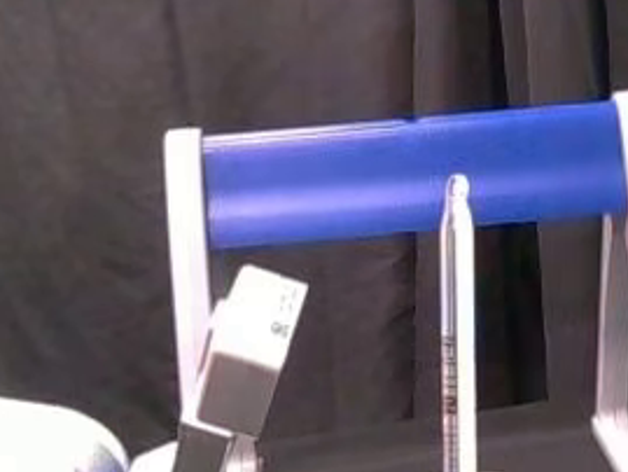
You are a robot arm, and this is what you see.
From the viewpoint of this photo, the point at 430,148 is 0.55 m away.
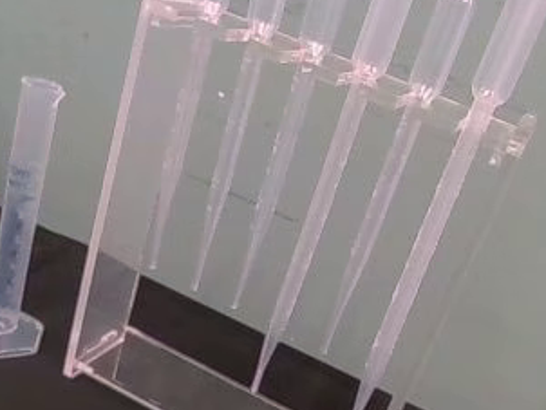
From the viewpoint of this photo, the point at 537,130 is 0.58 m away.
